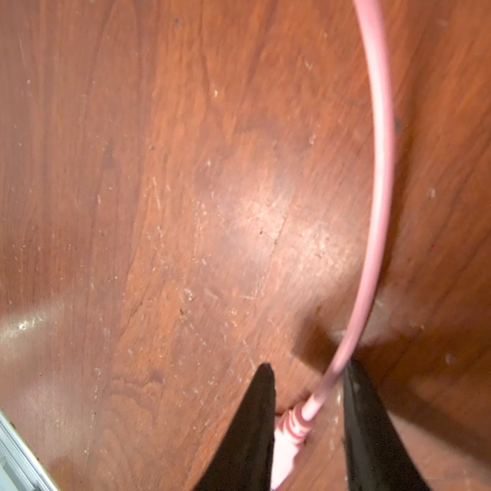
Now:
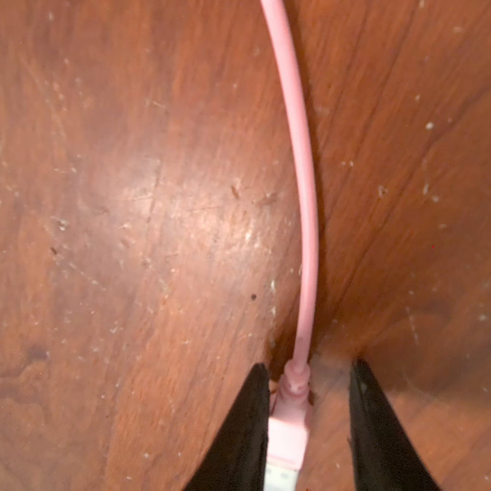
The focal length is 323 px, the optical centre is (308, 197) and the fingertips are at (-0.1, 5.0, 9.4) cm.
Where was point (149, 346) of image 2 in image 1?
[233, 405]
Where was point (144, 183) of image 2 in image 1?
[251, 288]
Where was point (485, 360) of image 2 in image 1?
out of view
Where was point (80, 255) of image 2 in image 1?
[198, 321]
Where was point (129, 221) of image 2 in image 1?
[235, 310]
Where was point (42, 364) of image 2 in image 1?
[158, 386]
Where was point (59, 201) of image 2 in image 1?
[191, 280]
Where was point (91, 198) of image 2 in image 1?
[212, 285]
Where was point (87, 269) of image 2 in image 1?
[200, 332]
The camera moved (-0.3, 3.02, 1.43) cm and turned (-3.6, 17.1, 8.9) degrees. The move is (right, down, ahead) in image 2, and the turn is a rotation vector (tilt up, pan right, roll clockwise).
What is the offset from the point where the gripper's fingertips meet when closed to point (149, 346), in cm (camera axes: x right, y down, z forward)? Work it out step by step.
In image 1: (233, 405)
Lens distortion: small
Corrected for the turn = (233, 405) rotated by (3.6, -17.1, -8.9) degrees = (162, 414)
Shift in y = 414 − 346 = 68 px
Pixels from centre = 414 − 197 = 217 px
Depth = (focal length × move down − pixels from centre × move ahead) / shift = (323 × 3.02 − 217 × 1.43) / 68 = (975.46 − 310.31) / 68 = 665.15 / 68 = 9.8 cm
Right of the camera ≈ -4.8 cm
Down from the camera ≈ 4.2 cm
Offset = (right, down, depth) − fingertips = (-4.8, 4.2, 9.8) − (-0.1, 5.0, 9.4) = (-4.7, -0.8, 0.4) cm
Would the fingertips close on that exact spot? maybe
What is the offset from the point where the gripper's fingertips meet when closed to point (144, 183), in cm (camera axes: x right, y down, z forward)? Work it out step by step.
In image 1: (251, 288)
Lens distortion: small
Corrected for the turn = (251, 288) rotated by (3.6, -17.1, -8.9) degrees = (160, 290)
Shift in y = 290 − 183 = 107 px
Pixels from centre = 290 − 197 = 93 px
Depth = (focal length × move down − pixels from centre × move ahead) / shift = (323 × 3.02 − 93 × 1.43) / 107 = (975.46 − 132.99) / 107 = 842.47 / 107 = 7.9 cm
Right of the camera = (x − centre x) × depth / focal length = (144 − 308) × 7.9 / 323 = -4.0 cm
Down from the camera = (y − centre y) × depth / focal length = (183 − 197) × 7.9 / 323 = -0.3 cm
Offset = (right, down, depth) − fingertips = (-4.0, -0.3, 7.9) − (-0.1, 5.0, 9.4) = (-3.9, -5.3, -1.5) cm
Would the fingertips close on that exact spot? no
